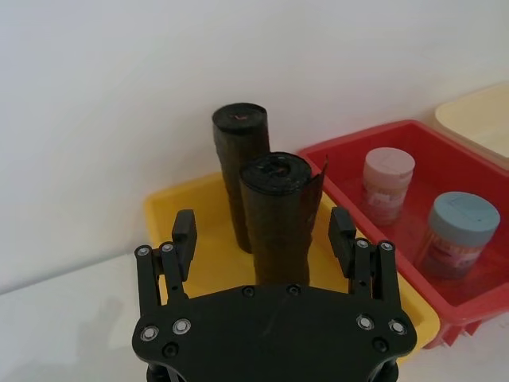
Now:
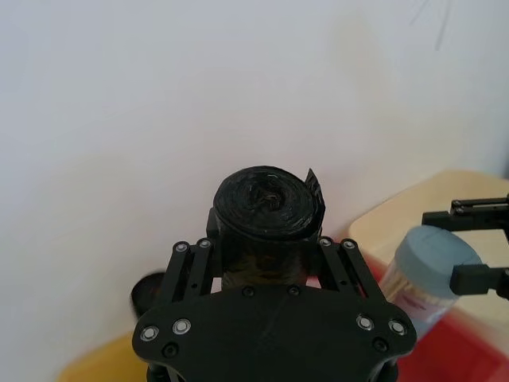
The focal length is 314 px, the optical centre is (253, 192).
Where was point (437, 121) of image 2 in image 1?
out of view
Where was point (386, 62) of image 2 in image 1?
out of view
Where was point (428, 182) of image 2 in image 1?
out of view
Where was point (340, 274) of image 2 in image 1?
on the gripper
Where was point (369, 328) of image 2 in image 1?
on the gripper
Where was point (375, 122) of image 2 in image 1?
out of view
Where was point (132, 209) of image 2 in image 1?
[220, 32]
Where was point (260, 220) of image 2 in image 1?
moved
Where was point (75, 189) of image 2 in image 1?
out of view
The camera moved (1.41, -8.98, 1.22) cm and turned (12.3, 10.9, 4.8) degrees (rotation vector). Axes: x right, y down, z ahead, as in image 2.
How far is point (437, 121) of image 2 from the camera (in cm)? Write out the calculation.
In image 1: out of view, so can't triangulate
Depth by eye ≈ 55.3 cm
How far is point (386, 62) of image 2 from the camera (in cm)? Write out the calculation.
In image 1: out of view, so can't triangulate
Depth by eye ≈ 42.0 cm
